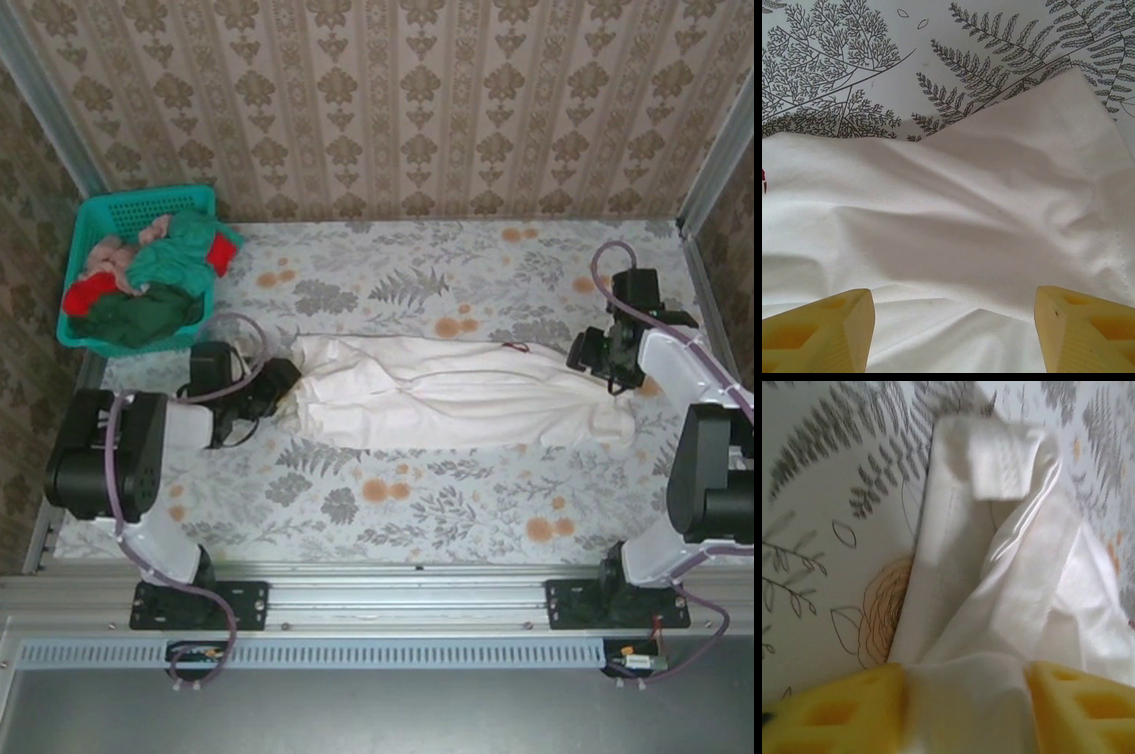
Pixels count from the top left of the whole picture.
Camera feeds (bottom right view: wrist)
Quick one: lateral offset from the jaws to the white cloth at (974, 608)? (Unit: centimetres)
Answer:
Right: 0.3 cm
Report the distance the white cloth at (974, 608) lies ahead of the fingertips along the gripper's heading. (Unit: centimetres)
Answer:
1.8 cm
